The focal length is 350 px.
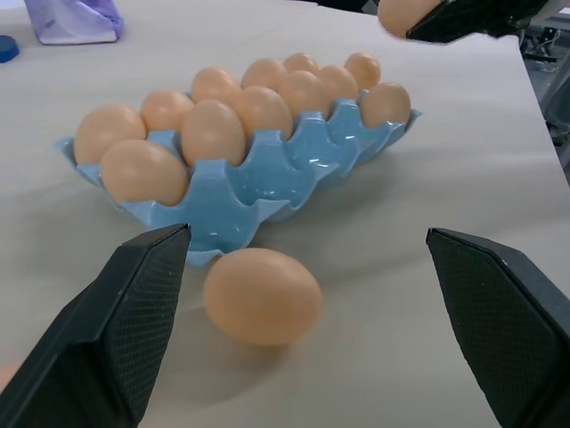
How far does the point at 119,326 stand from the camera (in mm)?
61

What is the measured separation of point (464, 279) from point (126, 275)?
0.076m

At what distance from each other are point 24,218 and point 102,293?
0.579 feet

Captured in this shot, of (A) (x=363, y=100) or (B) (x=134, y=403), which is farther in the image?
(A) (x=363, y=100)

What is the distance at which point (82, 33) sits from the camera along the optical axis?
1.382 ft

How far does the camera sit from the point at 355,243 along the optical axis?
19.1 cm

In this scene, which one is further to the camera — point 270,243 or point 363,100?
point 363,100

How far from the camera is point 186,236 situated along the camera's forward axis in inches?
3.99

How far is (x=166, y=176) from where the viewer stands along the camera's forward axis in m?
0.175

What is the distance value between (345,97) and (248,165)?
103 mm

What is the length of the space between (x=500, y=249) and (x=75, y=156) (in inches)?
8.15

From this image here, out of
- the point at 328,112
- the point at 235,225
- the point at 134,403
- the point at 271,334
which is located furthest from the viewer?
the point at 328,112

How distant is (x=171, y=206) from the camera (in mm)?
177

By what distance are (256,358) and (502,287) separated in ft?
0.316

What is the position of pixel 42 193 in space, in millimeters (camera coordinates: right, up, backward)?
(-150, 14, -215)

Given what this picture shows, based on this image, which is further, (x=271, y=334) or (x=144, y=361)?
(x=271, y=334)

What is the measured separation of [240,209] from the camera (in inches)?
7.05

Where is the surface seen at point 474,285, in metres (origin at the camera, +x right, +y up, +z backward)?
(0.043, -0.016, -0.079)

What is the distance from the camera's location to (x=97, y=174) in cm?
18.0

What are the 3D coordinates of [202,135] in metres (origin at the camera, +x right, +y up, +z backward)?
(-0.045, 0.044, -0.192)

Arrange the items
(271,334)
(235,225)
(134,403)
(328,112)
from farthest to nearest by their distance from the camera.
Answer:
(328,112) → (235,225) → (271,334) → (134,403)

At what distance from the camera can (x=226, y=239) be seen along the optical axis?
17.5 centimetres

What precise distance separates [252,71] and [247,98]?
0.055 meters
